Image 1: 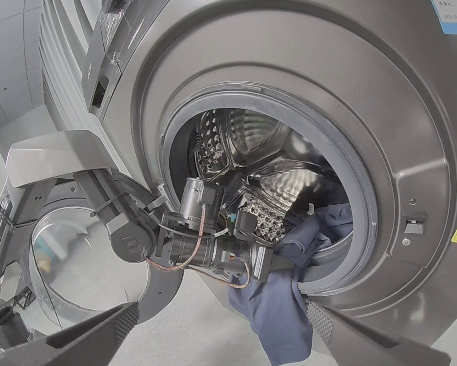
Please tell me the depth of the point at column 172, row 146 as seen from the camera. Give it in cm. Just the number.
26.2
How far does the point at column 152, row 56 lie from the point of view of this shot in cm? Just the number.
18.4
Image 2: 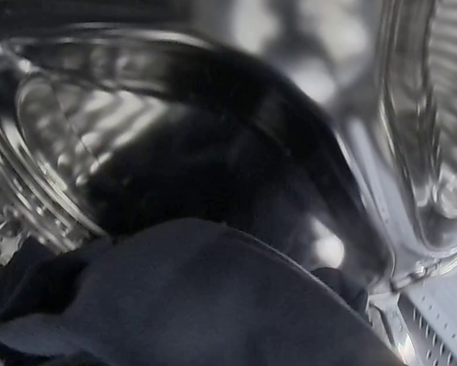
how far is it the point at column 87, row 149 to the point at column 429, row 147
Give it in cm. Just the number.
26.5
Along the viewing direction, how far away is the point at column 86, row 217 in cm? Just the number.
26.9
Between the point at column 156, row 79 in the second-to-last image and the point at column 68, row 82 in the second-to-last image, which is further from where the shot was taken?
point at column 68, row 82 in the second-to-last image
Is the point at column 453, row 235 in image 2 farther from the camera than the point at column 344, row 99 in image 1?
yes
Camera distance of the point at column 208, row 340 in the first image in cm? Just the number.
49.4
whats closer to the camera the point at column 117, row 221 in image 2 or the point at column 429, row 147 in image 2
point at column 429, row 147 in image 2
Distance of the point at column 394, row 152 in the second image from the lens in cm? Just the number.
18.9
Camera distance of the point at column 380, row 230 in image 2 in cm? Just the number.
23.4
